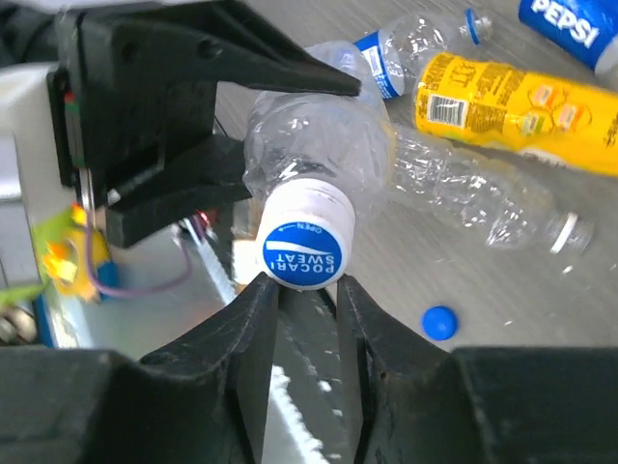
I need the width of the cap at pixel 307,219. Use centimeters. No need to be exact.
3 centimeters
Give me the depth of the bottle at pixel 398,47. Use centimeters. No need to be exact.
37 centimeters
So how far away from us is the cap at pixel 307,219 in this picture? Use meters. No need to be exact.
0.12 meters
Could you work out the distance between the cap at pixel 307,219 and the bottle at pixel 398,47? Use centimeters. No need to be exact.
30 centimeters
